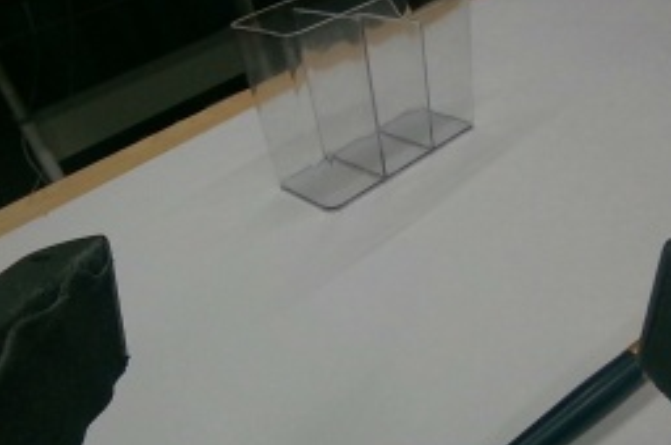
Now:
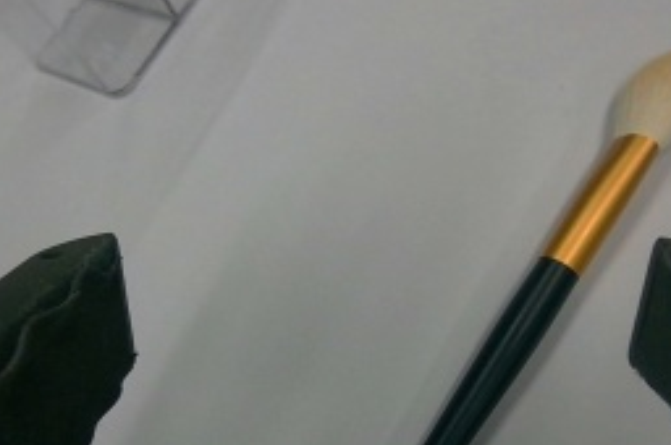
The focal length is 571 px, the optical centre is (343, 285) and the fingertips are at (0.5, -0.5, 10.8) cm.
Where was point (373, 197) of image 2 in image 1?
[495, 301]
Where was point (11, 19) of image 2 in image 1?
[279, 158]
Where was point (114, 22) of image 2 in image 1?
[339, 174]
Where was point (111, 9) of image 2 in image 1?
[341, 167]
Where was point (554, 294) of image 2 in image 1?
[628, 375]
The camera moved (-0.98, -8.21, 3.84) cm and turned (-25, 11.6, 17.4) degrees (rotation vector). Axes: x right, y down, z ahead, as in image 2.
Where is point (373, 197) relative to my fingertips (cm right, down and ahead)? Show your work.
In image 1: (495, 301)
Lens distortion: small
Without the rotation = (495, 301) rotated by (25, -11.6, -17.4) degrees = (343, 12)
Disparity in y = 12 - 197 = -185 px
Pixels from centre = 12 - 285 = -273 px
Depth = (focal length * move down - pixels from centre * move ahead) / disparity = (571 * (-8.21) - (-273) * 3.84) / (-185) = (-4687.91 - (-1048.32)) / (-185) = -3639.59 / (-185) = 19.7 cm
Right of the camera = (x - centre x) * depth / focal length = (373 - 343) * 19.7 / 571 = 1.0 cm
Down from the camera = (y - centre y) * depth / focal length = (197 - 285) * 19.7 / 571 = -3.0 cm
From the fingertips = (right, down, depth) - fingertips = (1.0, -3.0, 19.7) - (0.5, -0.5, 10.8) = (0.5, -2.5, 8.9) cm
Between the fingers? no
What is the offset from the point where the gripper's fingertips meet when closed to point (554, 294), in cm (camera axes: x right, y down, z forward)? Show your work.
In image 1: (628, 375)
Lens distortion: small
Without the rotation = (628, 375) rotated by (25, -11.6, -17.4) degrees = (482, 54)
Disparity in y = 54 - 294 = -240 px
Pixels from centre = 54 - 285 = -231 px
Depth = (focal length * move down - pixels from centre * move ahead) / disparity = (571 * (-8.21) - (-231) * 3.84) / (-240) = (-4687.91 - (-887.04)) / (-240) = -3800.87 / (-240) = 15.8 cm
Right of the camera = (x - centre x) * depth / focal length = (554 - 343) * 15.8 / 571 = 5.8 cm
Down from the camera = (y - centre y) * depth / focal length = (294 - 285) * 15.8 / 571 = 0.2 cm
From the fingertips = (right, down, depth) - fingertips = (5.8, 0.2, 15.8) - (0.5, -0.5, 10.8) = (5.3, 0.7, 5.0) cm
Between the fingers? no
